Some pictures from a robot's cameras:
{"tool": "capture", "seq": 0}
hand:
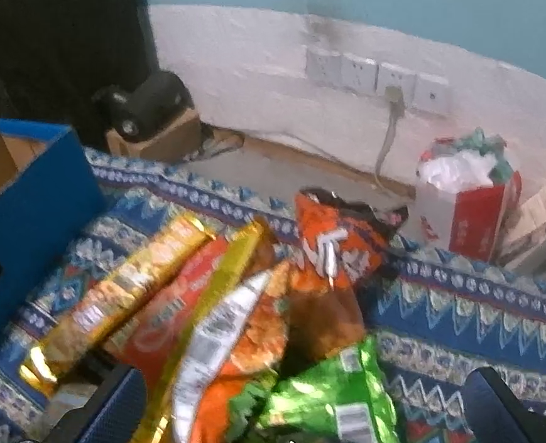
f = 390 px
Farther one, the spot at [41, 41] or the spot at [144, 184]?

the spot at [41, 41]

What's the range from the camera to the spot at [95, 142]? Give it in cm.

about 102.2 centimeters

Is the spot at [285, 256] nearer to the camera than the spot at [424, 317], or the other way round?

the spot at [424, 317]

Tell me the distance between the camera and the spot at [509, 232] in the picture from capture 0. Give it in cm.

about 71.6 centimeters

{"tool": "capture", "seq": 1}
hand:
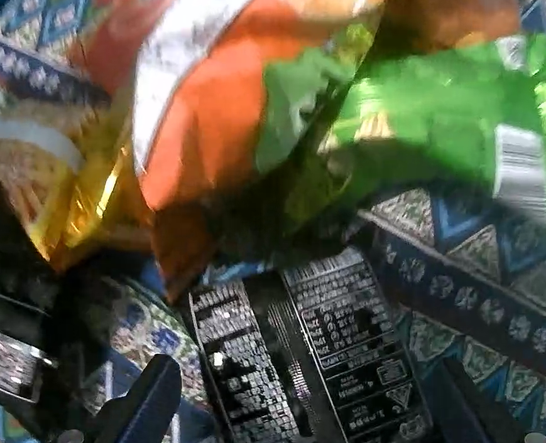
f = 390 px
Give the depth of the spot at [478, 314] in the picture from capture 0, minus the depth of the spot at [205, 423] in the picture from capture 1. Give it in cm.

16.9 centimeters

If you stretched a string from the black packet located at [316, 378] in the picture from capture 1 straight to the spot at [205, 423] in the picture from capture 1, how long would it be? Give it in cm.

about 5.3 centimeters

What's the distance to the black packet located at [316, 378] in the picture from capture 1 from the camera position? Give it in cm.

about 12.0 centimeters

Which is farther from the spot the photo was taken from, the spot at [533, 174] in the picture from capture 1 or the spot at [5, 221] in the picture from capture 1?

the spot at [5, 221] in the picture from capture 1

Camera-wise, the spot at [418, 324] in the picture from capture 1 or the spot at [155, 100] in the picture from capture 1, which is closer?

the spot at [155, 100] in the picture from capture 1

